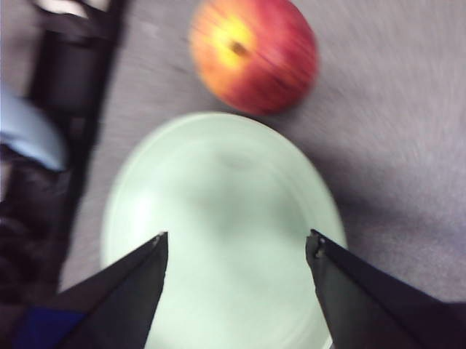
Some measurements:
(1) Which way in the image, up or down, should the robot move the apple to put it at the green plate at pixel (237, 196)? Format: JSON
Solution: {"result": "down"}
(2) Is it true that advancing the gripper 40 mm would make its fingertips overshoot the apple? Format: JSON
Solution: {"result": false}
